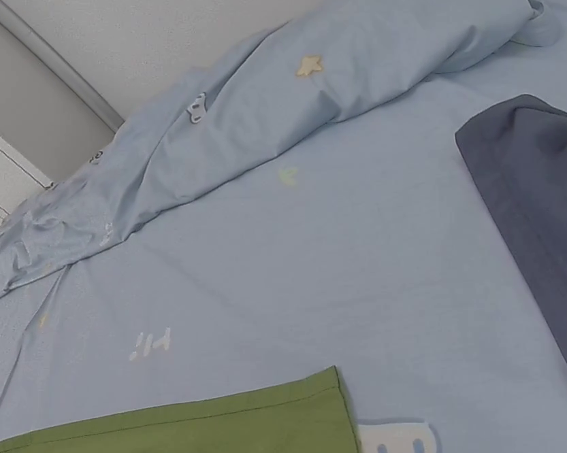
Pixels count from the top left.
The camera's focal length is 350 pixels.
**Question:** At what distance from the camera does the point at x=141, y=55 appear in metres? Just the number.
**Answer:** 1.345

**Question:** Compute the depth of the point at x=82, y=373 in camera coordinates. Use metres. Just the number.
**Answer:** 0.319

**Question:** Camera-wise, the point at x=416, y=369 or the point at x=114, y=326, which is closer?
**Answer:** point at x=416, y=369

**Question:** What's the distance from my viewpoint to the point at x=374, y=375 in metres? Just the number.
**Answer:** 0.201

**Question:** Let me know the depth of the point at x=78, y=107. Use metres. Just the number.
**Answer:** 1.387

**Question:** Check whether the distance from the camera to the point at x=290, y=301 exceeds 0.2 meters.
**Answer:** Yes

